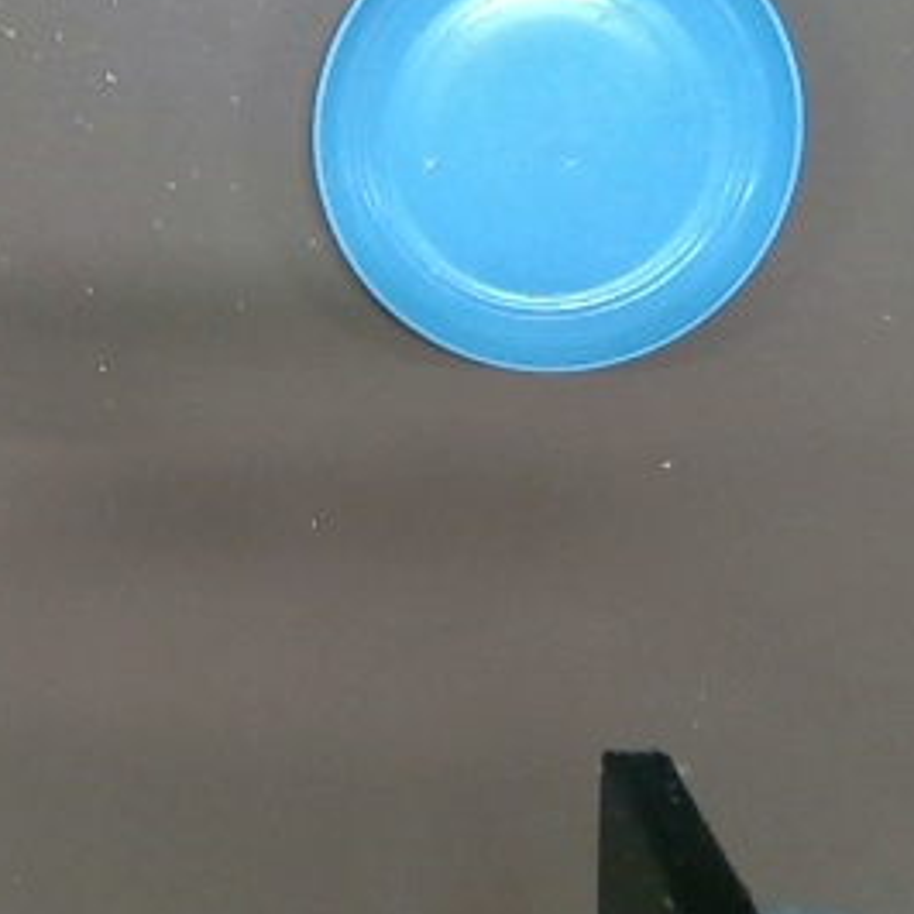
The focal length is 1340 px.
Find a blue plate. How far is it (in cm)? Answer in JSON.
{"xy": [565, 97], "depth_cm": 55.6}
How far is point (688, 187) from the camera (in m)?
0.560
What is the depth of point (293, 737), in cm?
62.9
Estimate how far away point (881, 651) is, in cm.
61.0
